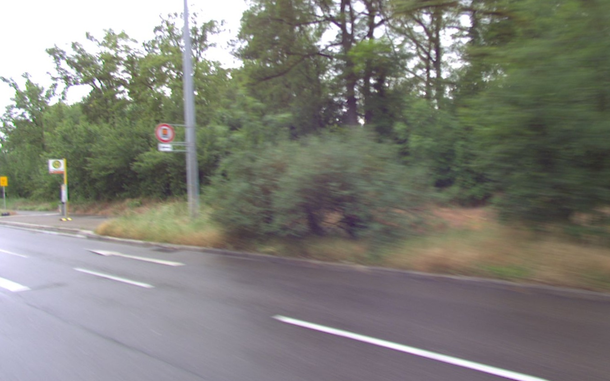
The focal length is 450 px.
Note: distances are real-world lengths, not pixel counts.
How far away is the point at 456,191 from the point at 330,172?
6737 millimetres

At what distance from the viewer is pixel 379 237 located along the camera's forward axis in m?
8.78

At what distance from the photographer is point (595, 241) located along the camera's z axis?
6.99m

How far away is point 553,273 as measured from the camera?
6390 mm

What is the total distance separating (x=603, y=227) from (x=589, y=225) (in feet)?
1.09

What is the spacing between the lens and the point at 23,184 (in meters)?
48.8

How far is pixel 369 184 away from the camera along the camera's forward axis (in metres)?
9.64

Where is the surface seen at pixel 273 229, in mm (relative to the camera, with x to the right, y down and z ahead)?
(-727, 889, 10575)

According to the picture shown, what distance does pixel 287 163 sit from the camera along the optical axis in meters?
10.7

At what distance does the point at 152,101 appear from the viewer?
32.0 metres

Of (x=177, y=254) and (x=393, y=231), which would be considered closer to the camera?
(x=393, y=231)

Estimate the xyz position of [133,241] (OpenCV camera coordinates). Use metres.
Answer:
(-5.33, 1.55, 14.15)

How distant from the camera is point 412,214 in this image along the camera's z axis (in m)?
9.20

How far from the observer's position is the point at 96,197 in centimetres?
3345

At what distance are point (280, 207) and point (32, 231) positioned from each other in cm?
1591

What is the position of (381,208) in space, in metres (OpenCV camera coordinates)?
(1.70, 0.38, 9.98)

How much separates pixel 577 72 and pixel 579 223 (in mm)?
2335

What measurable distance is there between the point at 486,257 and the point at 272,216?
492 cm

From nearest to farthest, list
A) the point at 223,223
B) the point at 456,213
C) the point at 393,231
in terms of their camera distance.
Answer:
1. the point at 393,231
2. the point at 223,223
3. the point at 456,213

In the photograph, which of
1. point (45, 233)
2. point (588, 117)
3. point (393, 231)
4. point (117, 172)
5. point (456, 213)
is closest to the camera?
point (588, 117)

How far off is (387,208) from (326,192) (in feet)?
5.11

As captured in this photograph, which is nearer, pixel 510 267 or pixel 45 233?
pixel 510 267

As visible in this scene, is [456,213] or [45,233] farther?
[45,233]
